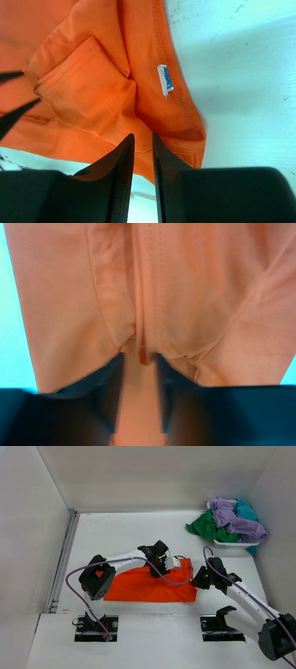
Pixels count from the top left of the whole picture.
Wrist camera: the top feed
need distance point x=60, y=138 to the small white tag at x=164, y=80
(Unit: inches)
9.3 inches.

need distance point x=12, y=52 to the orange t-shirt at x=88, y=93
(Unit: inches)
6.0 inches.

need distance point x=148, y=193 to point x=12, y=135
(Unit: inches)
12.8 inches.

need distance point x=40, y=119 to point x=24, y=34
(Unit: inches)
6.0 inches.

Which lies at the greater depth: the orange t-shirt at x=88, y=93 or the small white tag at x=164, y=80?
The orange t-shirt.

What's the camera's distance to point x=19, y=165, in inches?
22.7 inches.

